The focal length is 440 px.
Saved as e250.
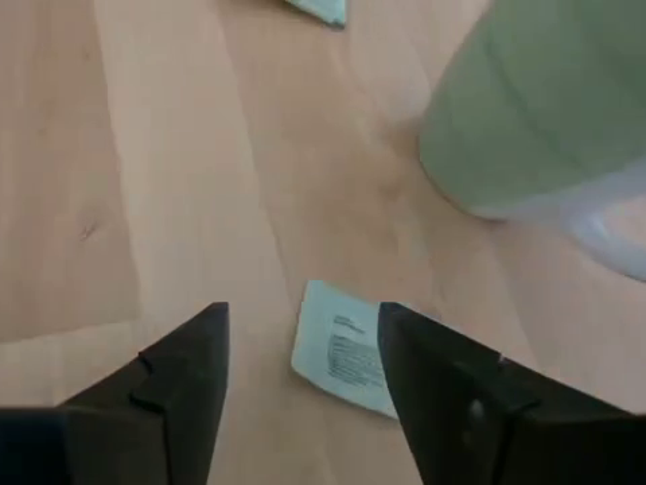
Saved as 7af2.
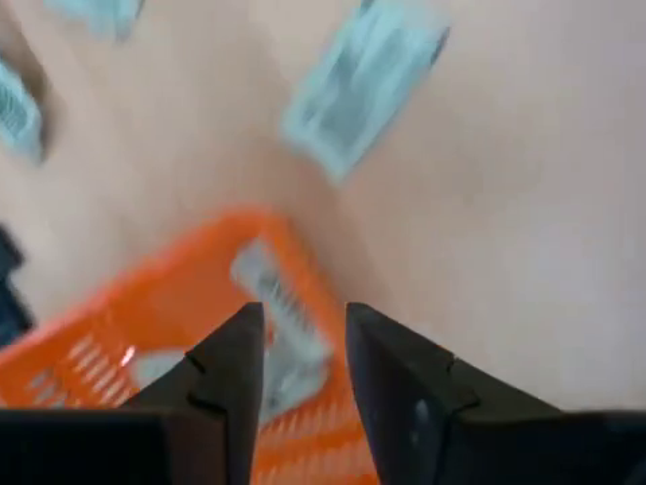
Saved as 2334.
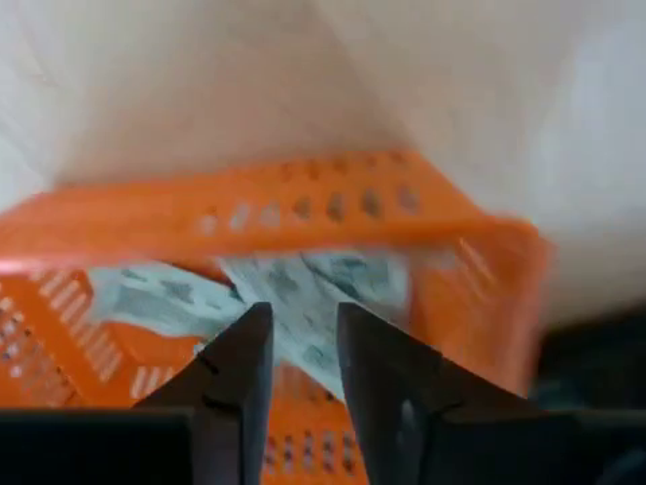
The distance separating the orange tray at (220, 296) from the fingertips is 54 mm.
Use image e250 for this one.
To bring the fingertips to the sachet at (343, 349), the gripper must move 16 mm right, 24 mm down and 22 mm forward.
